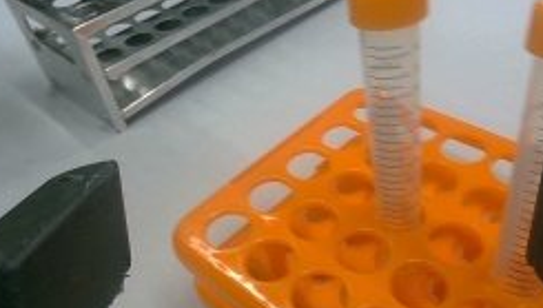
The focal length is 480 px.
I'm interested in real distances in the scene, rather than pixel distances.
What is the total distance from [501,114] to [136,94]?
0.227m

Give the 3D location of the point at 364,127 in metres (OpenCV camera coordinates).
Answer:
(0.041, -0.012, 0.212)

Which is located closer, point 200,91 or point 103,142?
point 103,142

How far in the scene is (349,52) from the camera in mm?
356

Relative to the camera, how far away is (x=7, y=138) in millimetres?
330

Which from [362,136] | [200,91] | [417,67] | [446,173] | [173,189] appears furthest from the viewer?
[200,91]

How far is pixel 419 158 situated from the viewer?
0.506ft

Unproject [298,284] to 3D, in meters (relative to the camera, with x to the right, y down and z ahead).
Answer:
(0.009, 0.043, 0.155)

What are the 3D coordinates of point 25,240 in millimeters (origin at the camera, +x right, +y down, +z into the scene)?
(-34, 12, 68)

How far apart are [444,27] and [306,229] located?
10.06 inches

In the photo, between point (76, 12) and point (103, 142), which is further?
point (103, 142)

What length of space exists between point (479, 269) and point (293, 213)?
2.64 inches

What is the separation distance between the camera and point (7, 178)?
0.977 ft

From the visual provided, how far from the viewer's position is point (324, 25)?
39.0cm

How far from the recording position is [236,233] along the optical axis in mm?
180

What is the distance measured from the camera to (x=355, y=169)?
192 millimetres

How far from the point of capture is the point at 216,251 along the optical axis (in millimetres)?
171

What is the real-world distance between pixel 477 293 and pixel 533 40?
77 millimetres

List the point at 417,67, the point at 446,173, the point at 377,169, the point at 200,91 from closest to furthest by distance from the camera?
the point at 417,67 < the point at 377,169 < the point at 446,173 < the point at 200,91

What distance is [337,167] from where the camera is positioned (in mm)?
194

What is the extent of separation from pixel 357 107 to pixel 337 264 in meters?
0.092

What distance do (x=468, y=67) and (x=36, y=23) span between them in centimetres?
29.2

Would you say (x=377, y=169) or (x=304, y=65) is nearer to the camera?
(x=377, y=169)
